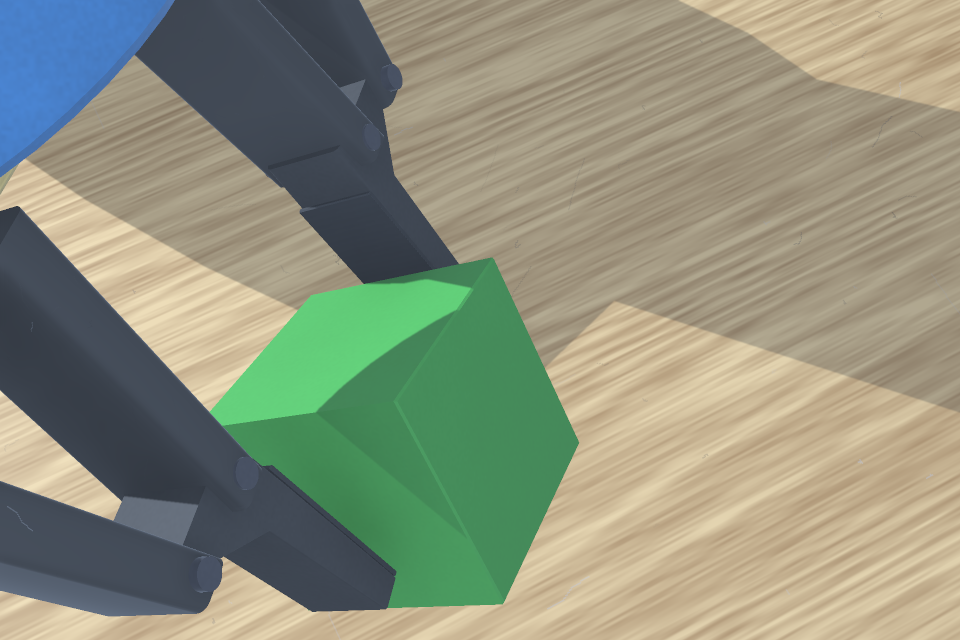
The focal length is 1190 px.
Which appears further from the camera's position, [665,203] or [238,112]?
[665,203]

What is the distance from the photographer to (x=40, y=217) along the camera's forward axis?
0.342m

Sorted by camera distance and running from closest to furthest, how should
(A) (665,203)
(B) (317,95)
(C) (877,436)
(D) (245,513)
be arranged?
(D) (245,513) → (B) (317,95) → (C) (877,436) → (A) (665,203)

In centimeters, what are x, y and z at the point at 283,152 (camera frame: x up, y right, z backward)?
(2.8, -3.3, -20.1)

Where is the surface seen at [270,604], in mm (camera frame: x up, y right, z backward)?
(-70, -51, -290)

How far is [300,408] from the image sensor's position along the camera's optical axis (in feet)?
0.616

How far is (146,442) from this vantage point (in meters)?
0.155

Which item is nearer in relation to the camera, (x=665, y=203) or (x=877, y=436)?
(x=877, y=436)

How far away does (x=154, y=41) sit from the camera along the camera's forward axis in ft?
0.594

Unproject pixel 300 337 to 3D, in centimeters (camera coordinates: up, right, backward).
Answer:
(-0.3, -3.2, -21.3)

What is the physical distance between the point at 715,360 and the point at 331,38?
15.7 cm

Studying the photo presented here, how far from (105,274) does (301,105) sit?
16.5cm

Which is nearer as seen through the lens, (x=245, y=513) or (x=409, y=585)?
(x=245, y=513)

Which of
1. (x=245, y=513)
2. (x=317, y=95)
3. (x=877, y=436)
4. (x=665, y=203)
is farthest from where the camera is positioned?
(x=665, y=203)

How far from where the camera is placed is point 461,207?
0.341 metres

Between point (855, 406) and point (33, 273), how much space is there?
0.231m

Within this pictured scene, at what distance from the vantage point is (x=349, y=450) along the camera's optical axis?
0.186m

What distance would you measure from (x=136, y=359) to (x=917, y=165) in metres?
0.264

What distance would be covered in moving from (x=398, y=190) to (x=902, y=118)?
8.00 inches

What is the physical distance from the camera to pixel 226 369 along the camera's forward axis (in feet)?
1.047

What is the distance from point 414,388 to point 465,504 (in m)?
0.022

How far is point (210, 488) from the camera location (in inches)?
6.27

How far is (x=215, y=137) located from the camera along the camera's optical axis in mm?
353
